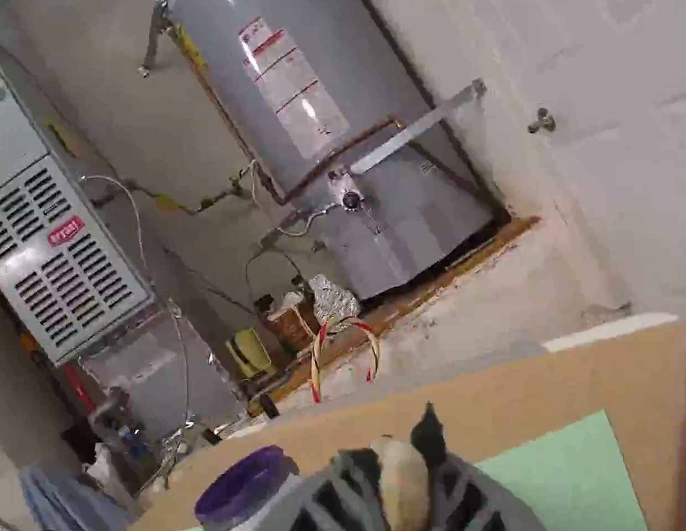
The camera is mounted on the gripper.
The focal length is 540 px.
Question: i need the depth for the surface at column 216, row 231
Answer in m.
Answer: 2.31

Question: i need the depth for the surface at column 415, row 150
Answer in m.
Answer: 1.80

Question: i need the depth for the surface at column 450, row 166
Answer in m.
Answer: 1.89

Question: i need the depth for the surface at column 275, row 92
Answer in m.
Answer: 1.80

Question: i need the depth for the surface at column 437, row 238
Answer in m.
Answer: 1.78

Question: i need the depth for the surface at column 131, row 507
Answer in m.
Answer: 1.52

